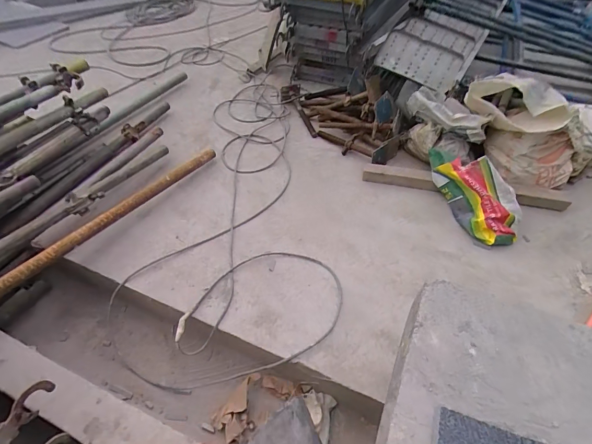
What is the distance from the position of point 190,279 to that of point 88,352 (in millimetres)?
491

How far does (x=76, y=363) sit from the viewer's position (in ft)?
4.05

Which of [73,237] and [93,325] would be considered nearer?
[73,237]

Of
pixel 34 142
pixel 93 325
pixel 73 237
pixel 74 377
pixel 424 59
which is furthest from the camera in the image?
pixel 424 59

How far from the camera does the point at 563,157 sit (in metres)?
1.55

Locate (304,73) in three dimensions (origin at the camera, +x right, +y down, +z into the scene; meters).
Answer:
(0.064, -1.122, 2.549)

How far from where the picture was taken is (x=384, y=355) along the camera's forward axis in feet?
3.46

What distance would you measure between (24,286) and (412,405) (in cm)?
163.5

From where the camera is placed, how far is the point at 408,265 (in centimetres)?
130.2

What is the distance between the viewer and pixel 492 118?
147.7cm

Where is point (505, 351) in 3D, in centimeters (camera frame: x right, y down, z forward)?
(29.3, 18.2, 47.3)

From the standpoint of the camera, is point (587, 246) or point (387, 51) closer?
point (587, 246)

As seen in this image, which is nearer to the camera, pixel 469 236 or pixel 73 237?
pixel 73 237

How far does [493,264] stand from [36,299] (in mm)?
1862

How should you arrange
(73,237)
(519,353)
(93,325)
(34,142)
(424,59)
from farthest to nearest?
(424,59) → (34,142) → (93,325) → (73,237) → (519,353)

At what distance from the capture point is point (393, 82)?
2330mm

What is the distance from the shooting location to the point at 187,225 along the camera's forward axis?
4.793ft

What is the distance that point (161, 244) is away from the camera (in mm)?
1382

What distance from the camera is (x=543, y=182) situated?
1493 mm

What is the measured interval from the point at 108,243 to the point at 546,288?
68.72 inches

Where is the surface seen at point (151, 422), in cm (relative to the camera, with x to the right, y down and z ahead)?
(-38.1, 53.0, 89.2)

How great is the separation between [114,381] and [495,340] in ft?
4.05

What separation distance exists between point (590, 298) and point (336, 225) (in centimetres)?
95.8
